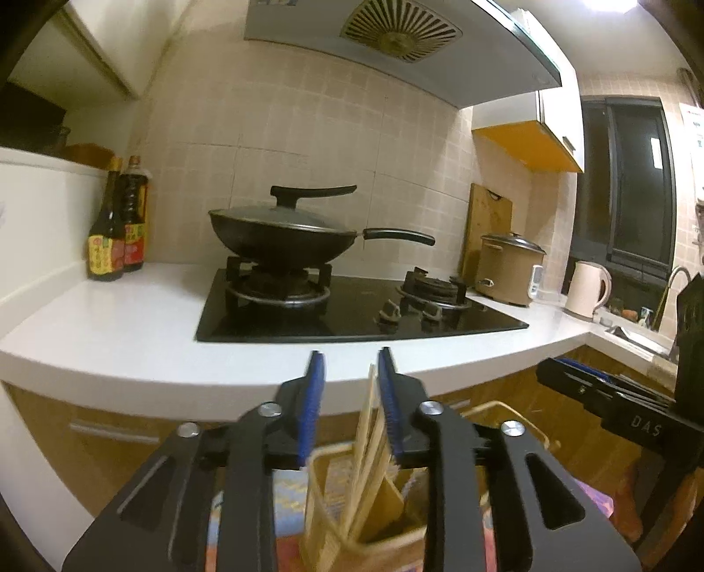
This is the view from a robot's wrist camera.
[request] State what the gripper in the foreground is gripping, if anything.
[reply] The gripper's jaws are open and don't appear to be gripping anything, though chopsticks stand in a basket just behind them.
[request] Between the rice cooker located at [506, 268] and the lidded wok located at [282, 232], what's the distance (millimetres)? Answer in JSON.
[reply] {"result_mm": 780}
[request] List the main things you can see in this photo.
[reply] In view are a lidded pan on a black gas hob, a range hood, two dark sauce bottles, a wooden board, a brown cooker, a kettle, a sink, cabinets, a basket holding chopsticks and black gripper parts.
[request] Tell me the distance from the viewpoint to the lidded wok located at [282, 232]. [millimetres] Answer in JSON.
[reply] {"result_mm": 412}
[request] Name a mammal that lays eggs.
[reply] The platypus is a mammal that lays eggs.
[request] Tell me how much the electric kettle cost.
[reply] I can't tell what the kettle cost from a photo.
